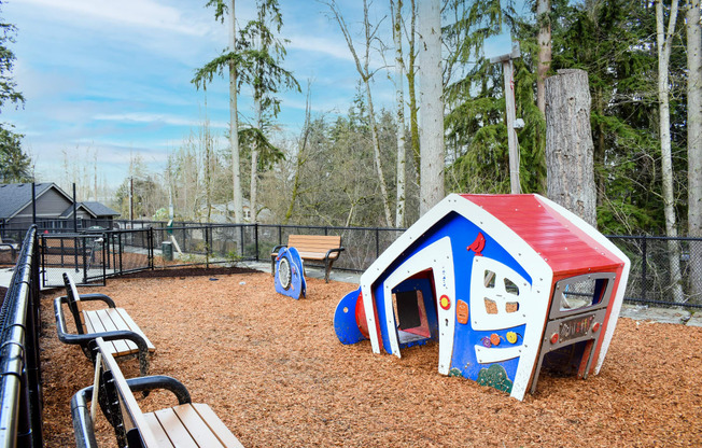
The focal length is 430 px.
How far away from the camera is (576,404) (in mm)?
3486

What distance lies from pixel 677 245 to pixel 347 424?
36.4 ft

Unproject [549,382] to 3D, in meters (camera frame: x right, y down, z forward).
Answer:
(1.79, 1.43, 3.92)

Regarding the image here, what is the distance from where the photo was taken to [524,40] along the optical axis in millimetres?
12172

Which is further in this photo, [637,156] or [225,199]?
[225,199]

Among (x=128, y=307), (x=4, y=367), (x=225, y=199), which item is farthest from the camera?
(x=225, y=199)

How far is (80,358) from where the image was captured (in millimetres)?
4652

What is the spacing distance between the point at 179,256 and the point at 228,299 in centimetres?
796

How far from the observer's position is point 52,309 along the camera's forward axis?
23.2 feet

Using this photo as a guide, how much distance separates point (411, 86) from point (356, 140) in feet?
20.2

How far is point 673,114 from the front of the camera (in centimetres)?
1429

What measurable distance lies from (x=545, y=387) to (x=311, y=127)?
20072mm

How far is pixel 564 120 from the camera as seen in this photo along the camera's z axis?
6371mm

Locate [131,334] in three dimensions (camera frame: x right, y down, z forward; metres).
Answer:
(-1.84, 0.93, 3.65)

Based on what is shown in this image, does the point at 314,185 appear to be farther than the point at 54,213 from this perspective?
No

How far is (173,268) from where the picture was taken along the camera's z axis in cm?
1142

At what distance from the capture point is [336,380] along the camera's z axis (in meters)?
4.10

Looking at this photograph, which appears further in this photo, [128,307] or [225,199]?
[225,199]

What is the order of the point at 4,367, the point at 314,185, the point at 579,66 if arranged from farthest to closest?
the point at 314,185, the point at 579,66, the point at 4,367

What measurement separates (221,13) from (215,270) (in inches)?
431

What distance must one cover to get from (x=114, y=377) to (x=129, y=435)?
36 centimetres

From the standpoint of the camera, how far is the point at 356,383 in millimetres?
4012

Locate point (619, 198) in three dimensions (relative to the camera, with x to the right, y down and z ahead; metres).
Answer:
(8.51, -0.80, 13.77)
